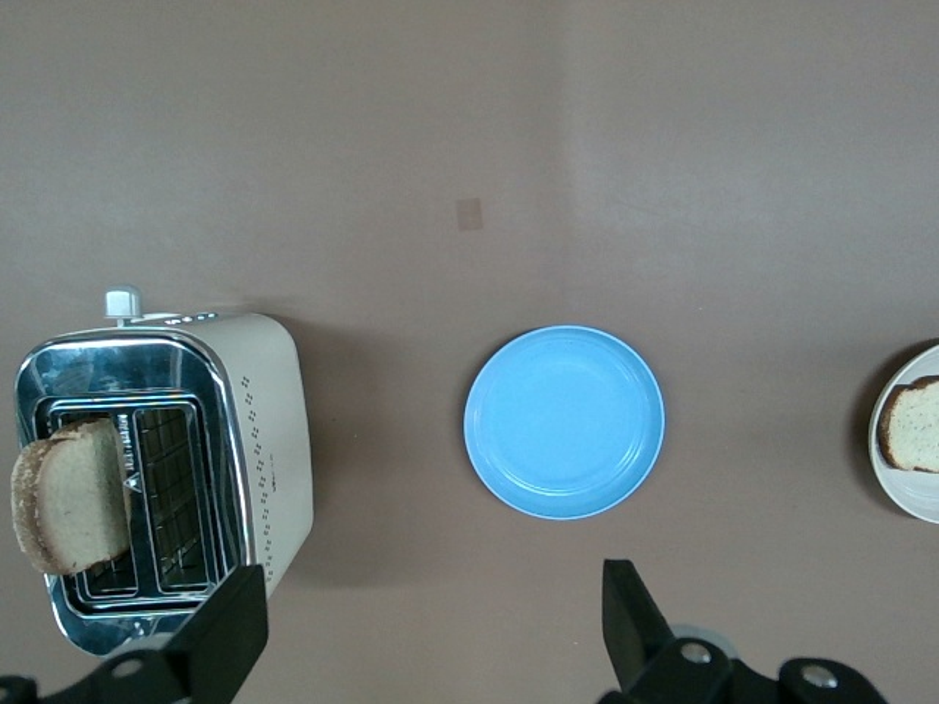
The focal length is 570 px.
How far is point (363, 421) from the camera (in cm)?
58.0
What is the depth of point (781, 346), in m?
0.57
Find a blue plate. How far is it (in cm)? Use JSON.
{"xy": [565, 409], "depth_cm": 57.4}
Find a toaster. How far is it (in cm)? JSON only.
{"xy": [200, 389], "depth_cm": 39.0}
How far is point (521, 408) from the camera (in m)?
0.57
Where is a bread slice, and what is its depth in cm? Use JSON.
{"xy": [69, 495], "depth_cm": 37.6}
